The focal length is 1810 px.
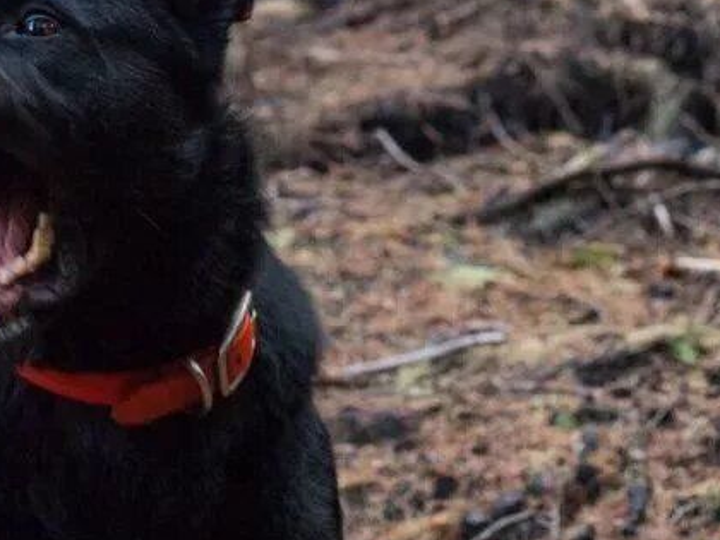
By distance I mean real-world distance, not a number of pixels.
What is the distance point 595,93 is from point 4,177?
17.0 feet

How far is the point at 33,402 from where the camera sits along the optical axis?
3.29m

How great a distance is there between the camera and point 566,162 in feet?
24.9

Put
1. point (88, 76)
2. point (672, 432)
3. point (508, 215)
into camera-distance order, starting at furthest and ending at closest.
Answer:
point (508, 215) → point (672, 432) → point (88, 76)

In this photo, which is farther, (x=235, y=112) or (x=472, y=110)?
(x=472, y=110)

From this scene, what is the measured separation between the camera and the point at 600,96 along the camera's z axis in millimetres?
7986

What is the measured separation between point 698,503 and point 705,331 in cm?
99

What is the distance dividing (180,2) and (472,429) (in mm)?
2309

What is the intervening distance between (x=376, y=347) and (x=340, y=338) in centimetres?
17

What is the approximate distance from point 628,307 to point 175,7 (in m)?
3.15

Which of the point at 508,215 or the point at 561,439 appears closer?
the point at 561,439

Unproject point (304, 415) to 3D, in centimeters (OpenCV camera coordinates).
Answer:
(-11, 28, 348)

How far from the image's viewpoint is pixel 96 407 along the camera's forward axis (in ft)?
10.8

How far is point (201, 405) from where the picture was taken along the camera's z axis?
3285mm

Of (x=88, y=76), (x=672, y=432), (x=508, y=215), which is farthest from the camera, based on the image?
(x=508, y=215)

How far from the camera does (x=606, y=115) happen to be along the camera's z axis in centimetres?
791

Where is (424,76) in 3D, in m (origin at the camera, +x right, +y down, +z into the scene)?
(0.30, -0.91, 8.41)

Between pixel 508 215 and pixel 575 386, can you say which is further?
pixel 508 215

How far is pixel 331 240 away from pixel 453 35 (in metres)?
2.13

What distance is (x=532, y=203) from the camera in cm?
718

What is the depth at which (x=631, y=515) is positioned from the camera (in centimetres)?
489

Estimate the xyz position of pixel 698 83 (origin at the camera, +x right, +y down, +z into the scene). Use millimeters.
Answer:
(1474, -813, 7804)

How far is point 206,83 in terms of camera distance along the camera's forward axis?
3448 millimetres
